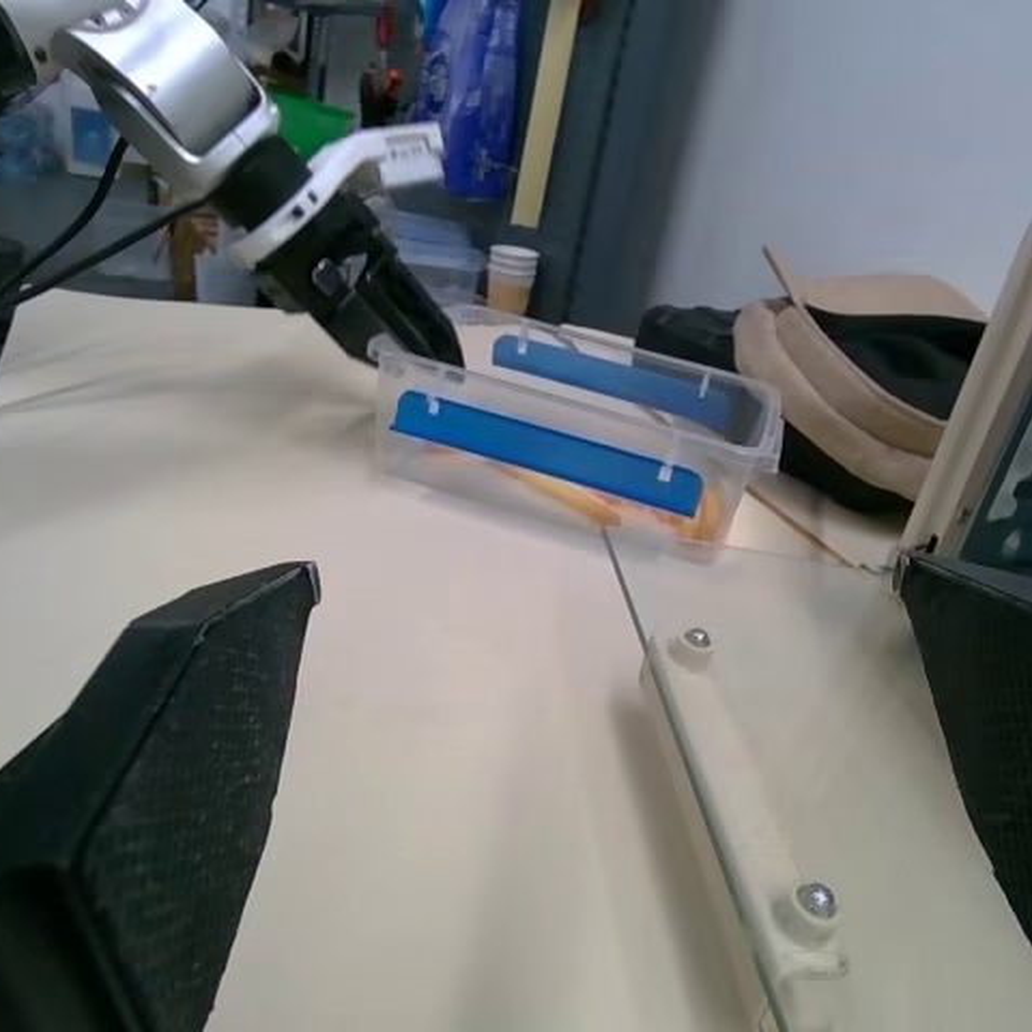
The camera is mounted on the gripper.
<question>the container @ (x=579, y=428), width</question>
<answer>176 millimetres</answer>
<question>For this image, determine the depth of the container @ (x=579, y=428).</question>
<answer>383 millimetres</answer>
